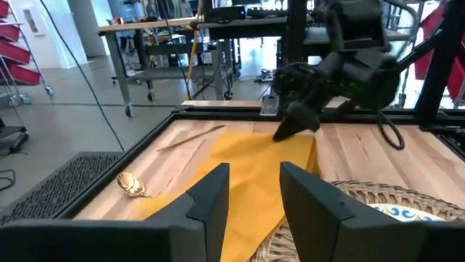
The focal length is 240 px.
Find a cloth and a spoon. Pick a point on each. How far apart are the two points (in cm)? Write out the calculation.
Cloth: pixel (254, 155), depth ≈ 49.7 cm
Spoon: pixel (133, 186), depth ≈ 45.2 cm
Gap across the image ≈ 24.4 cm
Depth gap = 49.7 - 45.2 = 4.5 cm
Total distance = √(gap across the image² + depth gap²) = √(24.4² + 4.5²) = 24.8 cm
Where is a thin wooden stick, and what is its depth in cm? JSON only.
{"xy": [216, 127], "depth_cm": 70.3}
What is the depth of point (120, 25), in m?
2.395
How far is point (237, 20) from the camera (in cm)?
92.5
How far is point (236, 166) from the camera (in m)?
0.488
